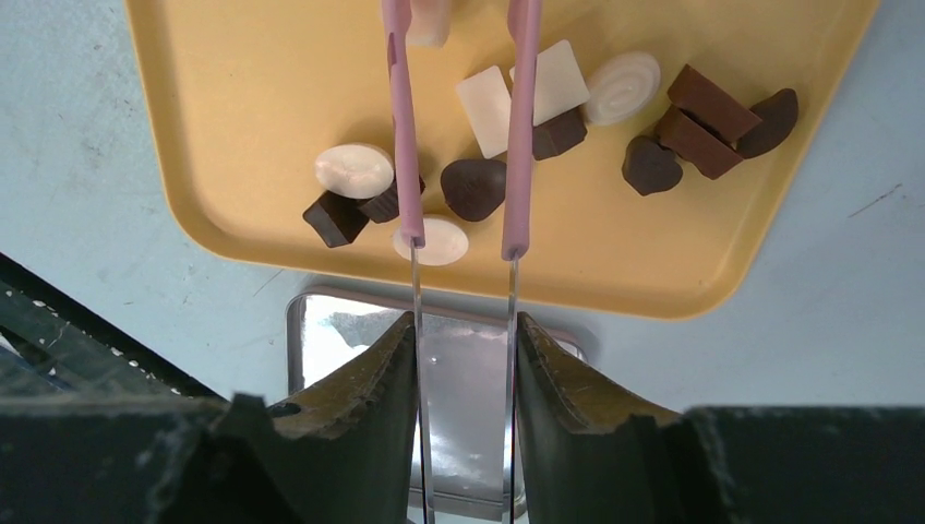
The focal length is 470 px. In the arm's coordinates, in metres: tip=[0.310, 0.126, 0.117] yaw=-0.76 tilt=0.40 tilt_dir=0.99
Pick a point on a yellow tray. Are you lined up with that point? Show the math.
Yellow tray: pixel (264, 79)
Where the gripper would land: (480, 211)
Gap right in the picture: about -0.105 m
Gap up in the picture: about 0.060 m
Picture right, in the arm's axes = (cos(yaw), sin(yaw)) = (cos(-0.76), sin(-0.76)) = (0.725, -0.689)
Picture up, in the arm's axes = (-sin(yaw), cos(yaw)) = (0.689, 0.725)
Move = gap right * picture right + gap up * picture up = -0.105 * (0.725, -0.689) + 0.060 * (0.689, 0.725) = (-0.035, 0.116) m
Target = tip + move = (0.310, 0.126) + (-0.035, 0.116) = (0.275, 0.242) m
Length of the move = sqrt((-0.035)^2 + 0.116^2) = 0.121 m
Lined up (within 0.02 m)? 0.121 >= 0.02, so no
